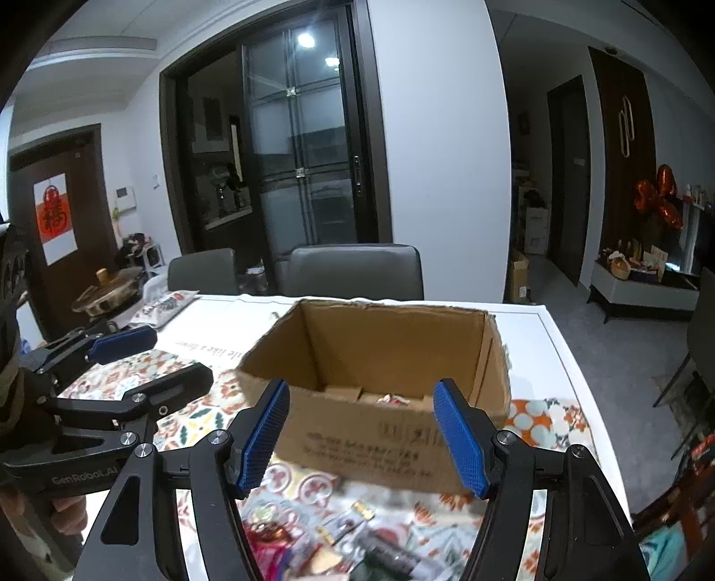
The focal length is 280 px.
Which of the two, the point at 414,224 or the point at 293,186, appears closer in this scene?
the point at 414,224

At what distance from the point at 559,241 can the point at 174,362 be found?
11.341 feet

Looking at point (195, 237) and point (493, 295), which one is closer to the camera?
point (493, 295)

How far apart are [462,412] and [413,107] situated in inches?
52.66

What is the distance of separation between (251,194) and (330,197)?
53.0 cm

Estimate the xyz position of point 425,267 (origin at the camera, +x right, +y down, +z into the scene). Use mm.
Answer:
(329, -208, 1386)

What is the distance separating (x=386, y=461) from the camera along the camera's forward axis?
0.219 meters

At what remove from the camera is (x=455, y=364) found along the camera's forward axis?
0.321 m

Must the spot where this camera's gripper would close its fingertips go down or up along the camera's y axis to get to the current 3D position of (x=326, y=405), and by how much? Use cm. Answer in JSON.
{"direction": "down", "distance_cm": 3.7}

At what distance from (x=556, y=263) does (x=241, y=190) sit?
3944 millimetres

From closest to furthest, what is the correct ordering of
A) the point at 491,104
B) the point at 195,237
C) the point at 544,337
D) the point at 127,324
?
the point at 544,337, the point at 127,324, the point at 491,104, the point at 195,237

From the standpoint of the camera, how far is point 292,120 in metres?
1.246

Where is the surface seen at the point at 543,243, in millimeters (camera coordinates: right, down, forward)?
(2261, -800, 2835)

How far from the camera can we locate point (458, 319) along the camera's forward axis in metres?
0.291

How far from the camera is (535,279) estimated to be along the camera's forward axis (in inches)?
91.66

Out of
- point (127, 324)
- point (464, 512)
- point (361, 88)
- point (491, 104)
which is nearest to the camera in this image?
point (464, 512)

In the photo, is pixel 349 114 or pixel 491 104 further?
pixel 349 114

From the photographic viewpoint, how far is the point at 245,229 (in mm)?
2419

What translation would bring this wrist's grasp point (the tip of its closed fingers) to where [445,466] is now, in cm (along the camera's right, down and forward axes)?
(7.1, 10.1, 7.3)

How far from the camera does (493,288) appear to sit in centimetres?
133.8

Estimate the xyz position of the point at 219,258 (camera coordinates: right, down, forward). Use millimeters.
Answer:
(-511, -178, 883)

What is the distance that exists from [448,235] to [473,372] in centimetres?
109.1

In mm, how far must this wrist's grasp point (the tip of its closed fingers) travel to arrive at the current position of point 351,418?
85

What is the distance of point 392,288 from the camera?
2.227ft

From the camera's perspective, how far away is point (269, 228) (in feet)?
5.298

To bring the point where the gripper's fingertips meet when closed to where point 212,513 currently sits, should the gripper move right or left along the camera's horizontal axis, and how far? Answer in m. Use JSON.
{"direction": "left", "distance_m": 0.038}

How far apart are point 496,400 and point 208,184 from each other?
313.0 centimetres
